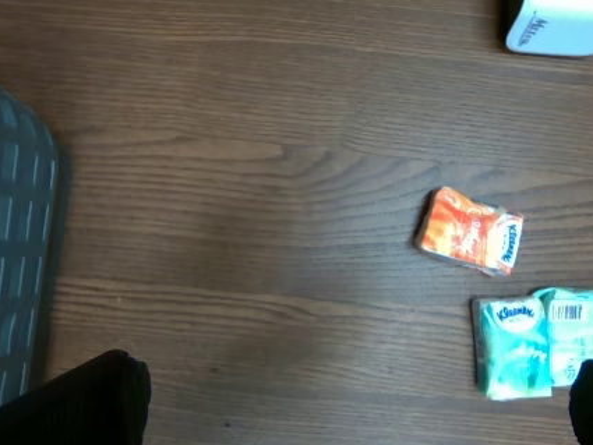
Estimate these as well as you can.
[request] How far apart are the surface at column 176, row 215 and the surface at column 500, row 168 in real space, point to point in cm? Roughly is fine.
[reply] Approx. 27 cm.
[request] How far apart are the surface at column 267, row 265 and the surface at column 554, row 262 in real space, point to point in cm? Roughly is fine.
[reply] Approx. 24 cm.
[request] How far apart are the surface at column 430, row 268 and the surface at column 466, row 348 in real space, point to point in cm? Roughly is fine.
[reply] Approx. 7 cm.
